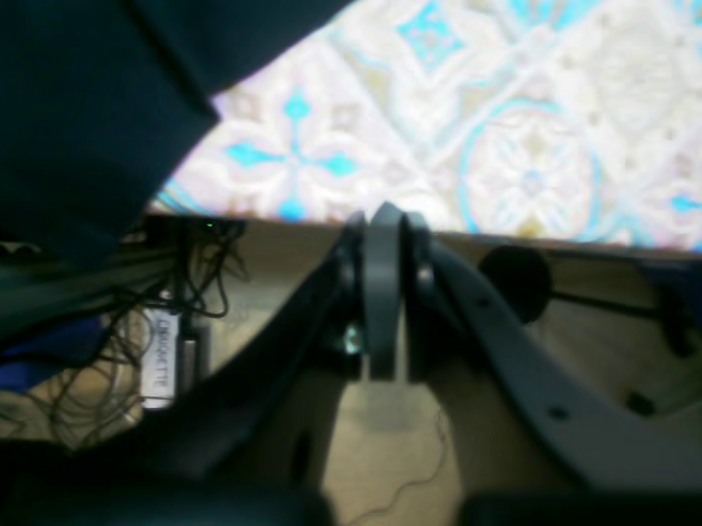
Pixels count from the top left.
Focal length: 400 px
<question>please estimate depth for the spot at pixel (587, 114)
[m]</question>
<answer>0.21 metres</answer>
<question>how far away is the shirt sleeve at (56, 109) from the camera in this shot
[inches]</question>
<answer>7 inches</answer>
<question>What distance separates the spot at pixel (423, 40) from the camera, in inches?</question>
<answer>8 inches</answer>
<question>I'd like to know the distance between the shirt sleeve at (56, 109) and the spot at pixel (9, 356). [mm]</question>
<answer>247 millimetres</answer>
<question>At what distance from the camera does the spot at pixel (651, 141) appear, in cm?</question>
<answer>22 centimetres</answer>
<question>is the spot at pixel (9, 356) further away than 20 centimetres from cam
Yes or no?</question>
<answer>yes</answer>
